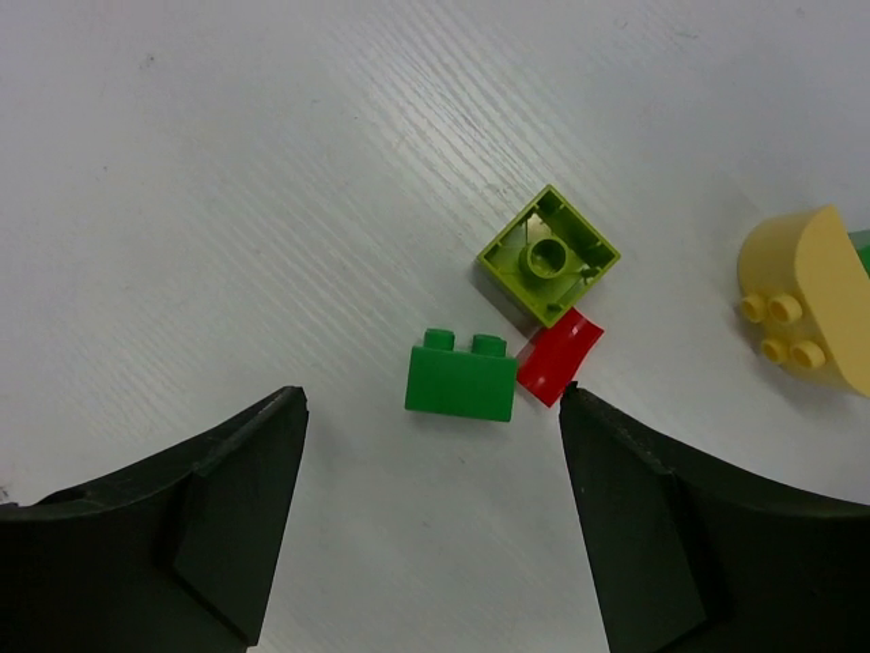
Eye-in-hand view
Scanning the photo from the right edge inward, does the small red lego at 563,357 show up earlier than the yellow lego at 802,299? No
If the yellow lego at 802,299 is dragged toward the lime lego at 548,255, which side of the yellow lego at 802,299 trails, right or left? Right
